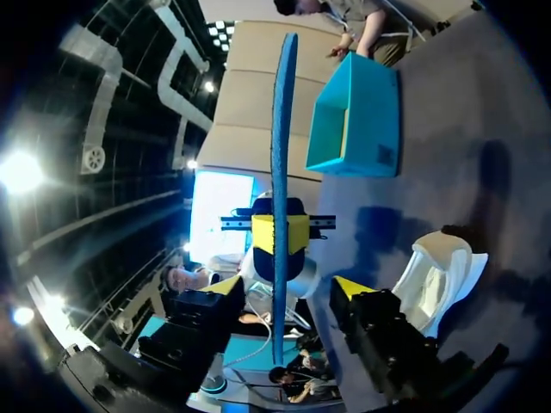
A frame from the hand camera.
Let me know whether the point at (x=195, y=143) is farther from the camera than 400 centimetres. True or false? True.
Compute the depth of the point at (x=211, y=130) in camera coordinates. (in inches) 78.6 inches.
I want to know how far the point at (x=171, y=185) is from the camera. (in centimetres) 484.5 centimetres.
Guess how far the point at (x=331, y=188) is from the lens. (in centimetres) 77.2 centimetres.
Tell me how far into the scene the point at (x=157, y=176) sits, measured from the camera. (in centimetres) 415.2 centimetres.
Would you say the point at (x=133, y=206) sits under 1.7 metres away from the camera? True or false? False.
